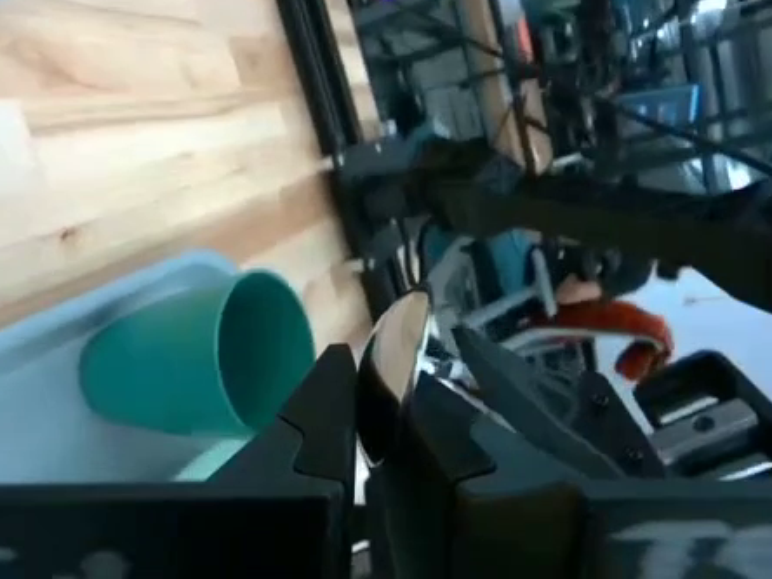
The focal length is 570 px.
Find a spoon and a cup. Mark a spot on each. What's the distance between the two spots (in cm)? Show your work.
Spoon: at (393, 357), depth ≈ 8.9 cm
Cup: at (202, 366), depth ≈ 24.1 cm
Offset in the image plane ≈ 6.4 cm
Depth offset = 24.1 − 8.9 = 15.2 cm
Total distance = √(offset in the image plane² + depth offset²) = √(6.4² + 15.2²) = 16.5 cm
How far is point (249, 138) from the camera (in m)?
0.472
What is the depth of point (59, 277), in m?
0.294
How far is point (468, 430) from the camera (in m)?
0.070
